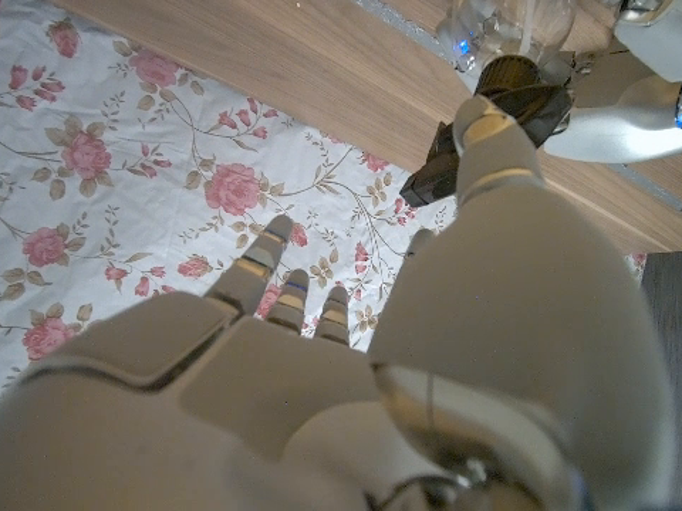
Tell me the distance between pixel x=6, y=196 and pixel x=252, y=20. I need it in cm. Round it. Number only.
39
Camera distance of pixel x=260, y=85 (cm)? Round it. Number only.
50
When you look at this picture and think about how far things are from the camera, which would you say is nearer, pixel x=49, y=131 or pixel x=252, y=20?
pixel x=252, y=20
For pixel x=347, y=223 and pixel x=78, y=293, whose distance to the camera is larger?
pixel x=347, y=223
